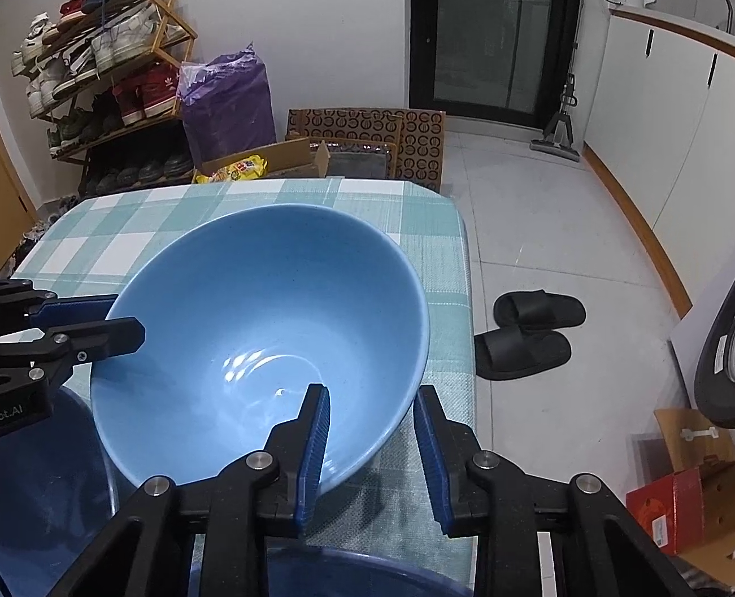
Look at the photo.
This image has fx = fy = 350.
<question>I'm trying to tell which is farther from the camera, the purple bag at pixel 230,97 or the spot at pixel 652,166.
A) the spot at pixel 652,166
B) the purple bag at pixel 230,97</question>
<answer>A)</answer>
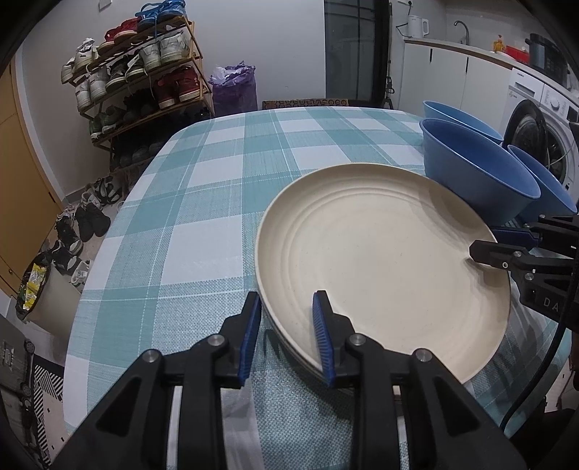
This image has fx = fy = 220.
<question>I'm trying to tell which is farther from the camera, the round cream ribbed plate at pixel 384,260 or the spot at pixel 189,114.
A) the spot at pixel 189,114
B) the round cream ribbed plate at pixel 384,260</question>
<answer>A)</answer>
